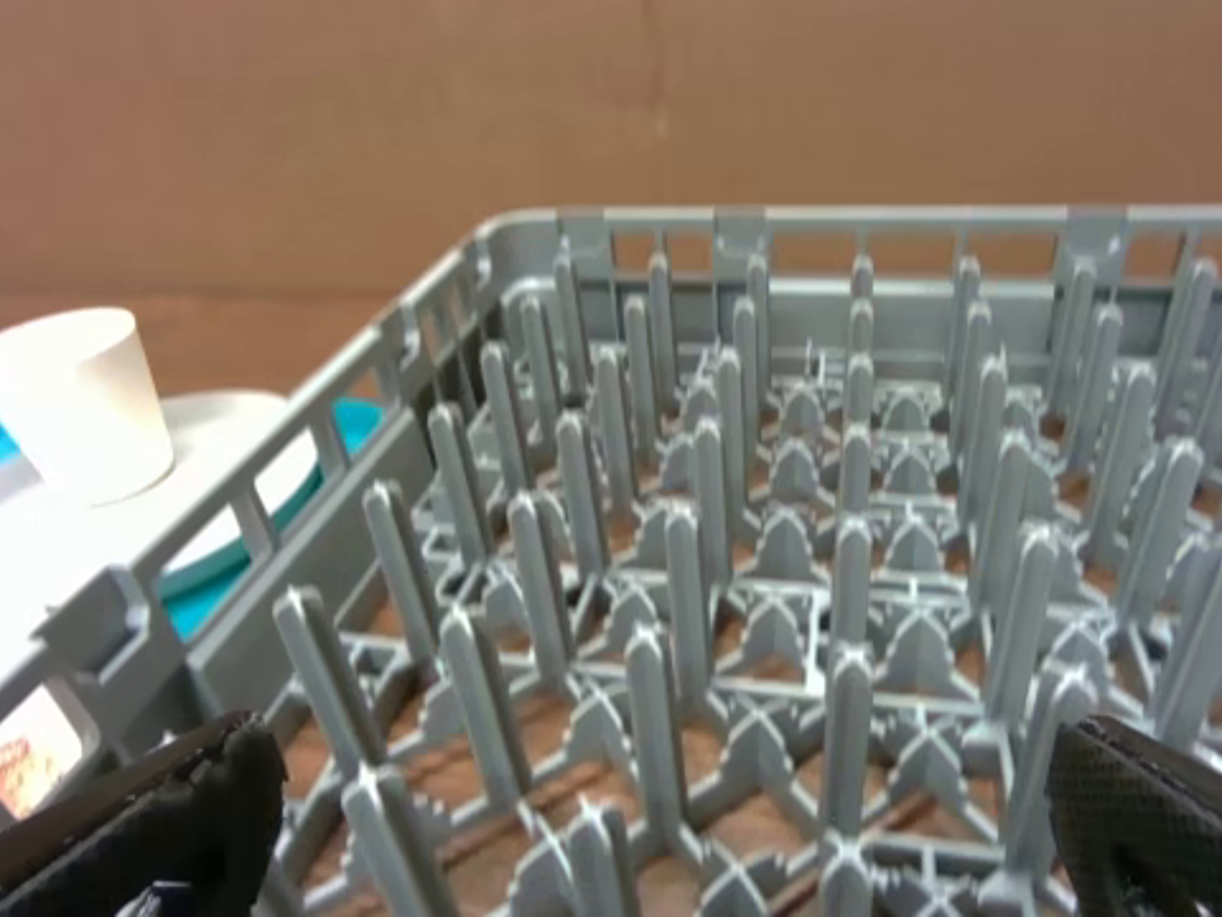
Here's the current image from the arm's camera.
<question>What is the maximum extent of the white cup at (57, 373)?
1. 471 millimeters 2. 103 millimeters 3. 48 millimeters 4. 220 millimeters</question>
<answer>2</answer>
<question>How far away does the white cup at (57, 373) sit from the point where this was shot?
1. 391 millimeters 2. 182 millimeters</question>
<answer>1</answer>
